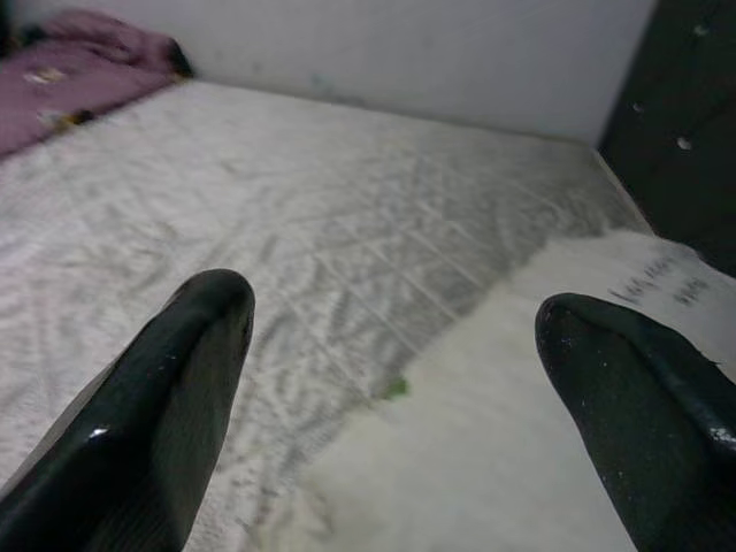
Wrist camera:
Q1. I want to know how far the pillow near (518,437) is from the camera.
1) 20 centimetres 2) 34 centimetres
A1. 2) 34 centimetres

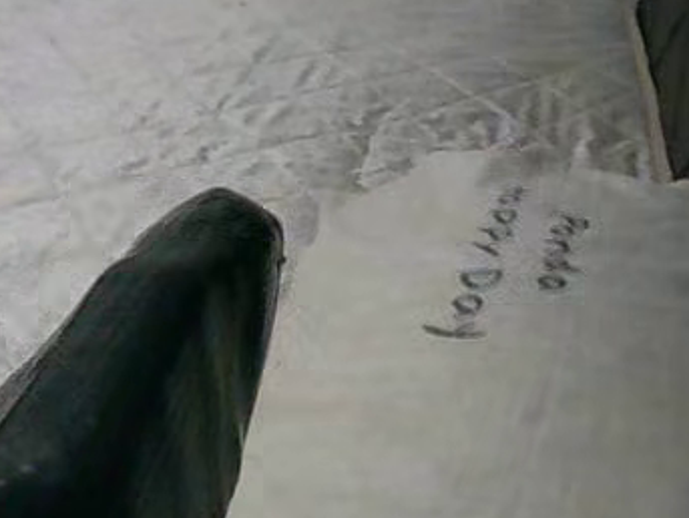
Q2. I want to know how far the pillow near (517,410) is from the camera.
1) 75 centimetres 2) 36 centimetres
A2. 2) 36 centimetres

